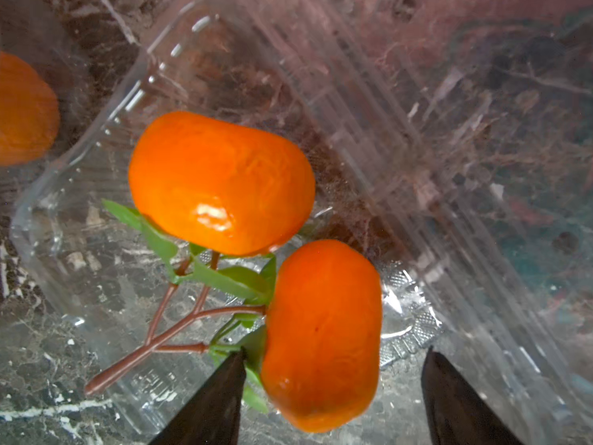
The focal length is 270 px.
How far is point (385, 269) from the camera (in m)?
0.137
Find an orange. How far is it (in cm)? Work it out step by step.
Location: (324, 312)
Edges: (267, 331), (379, 341)
Apparent size = sqrt((379 - 267)^2 + (341 - 331)^2) = 112 px
Actual size: about 4.2 cm
Distance = focal length * actual size / apparent size = 270 * 4.2 / 112 = 10.1 cm
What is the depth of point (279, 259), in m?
0.145
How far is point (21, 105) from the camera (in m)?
0.129
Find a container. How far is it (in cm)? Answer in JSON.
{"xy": [473, 163], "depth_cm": 12.1}
